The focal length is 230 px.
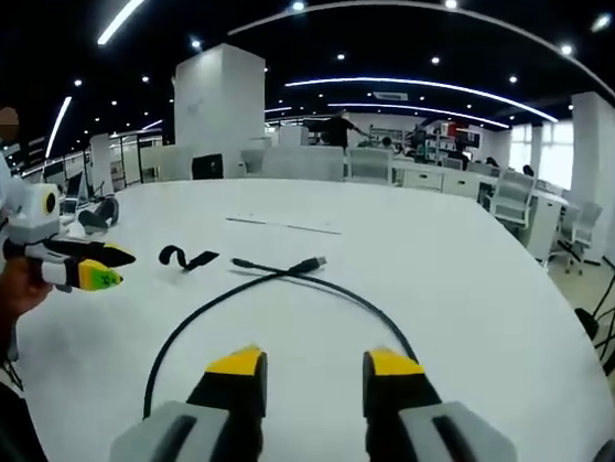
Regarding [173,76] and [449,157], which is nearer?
[173,76]

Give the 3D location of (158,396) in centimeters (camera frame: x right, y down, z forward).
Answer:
(-12.7, 13.7, 12.7)

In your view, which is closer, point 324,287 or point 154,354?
point 154,354

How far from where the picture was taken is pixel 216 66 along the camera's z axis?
231.8cm

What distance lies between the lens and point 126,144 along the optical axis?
459.7cm

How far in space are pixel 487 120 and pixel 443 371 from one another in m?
7.340

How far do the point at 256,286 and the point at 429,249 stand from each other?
1.008 ft

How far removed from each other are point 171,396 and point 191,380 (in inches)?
0.98

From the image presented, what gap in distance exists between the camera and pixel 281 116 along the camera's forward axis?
6.027 meters

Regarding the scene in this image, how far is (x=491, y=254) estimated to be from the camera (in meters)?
0.353

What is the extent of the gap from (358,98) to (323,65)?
2014 mm

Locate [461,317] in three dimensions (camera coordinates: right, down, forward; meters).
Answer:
(0.180, 0.099, 0.214)

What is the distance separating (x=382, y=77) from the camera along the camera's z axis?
395.6cm

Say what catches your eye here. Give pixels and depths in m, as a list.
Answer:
- plugs (310, 265): 0.318 m
- small black strap (198, 259): 0.357 m

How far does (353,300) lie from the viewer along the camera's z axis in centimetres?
26.2

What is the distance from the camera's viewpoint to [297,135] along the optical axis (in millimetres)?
2468

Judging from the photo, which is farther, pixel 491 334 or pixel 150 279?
pixel 150 279

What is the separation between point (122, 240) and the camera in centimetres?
44.9
